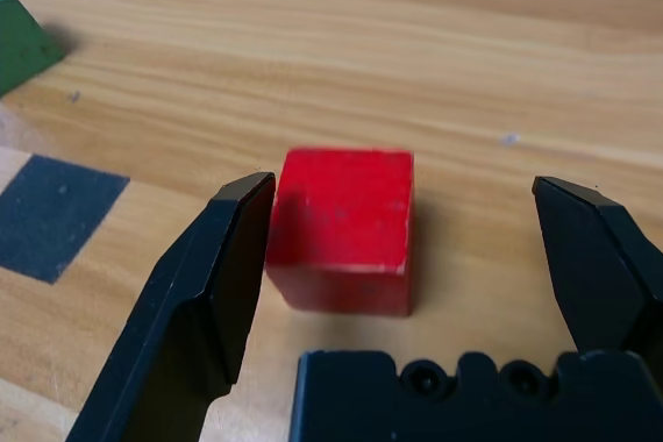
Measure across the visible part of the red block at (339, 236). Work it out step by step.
Actual size ≈ 4.9 cm
Edge pixels: (337, 311), (342, 150)
Size in the image = sqrt((342 - 337)^2 + (311 - 150)^2) = 161 px
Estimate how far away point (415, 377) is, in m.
0.06
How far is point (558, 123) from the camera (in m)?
0.18
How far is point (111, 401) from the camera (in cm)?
6.3
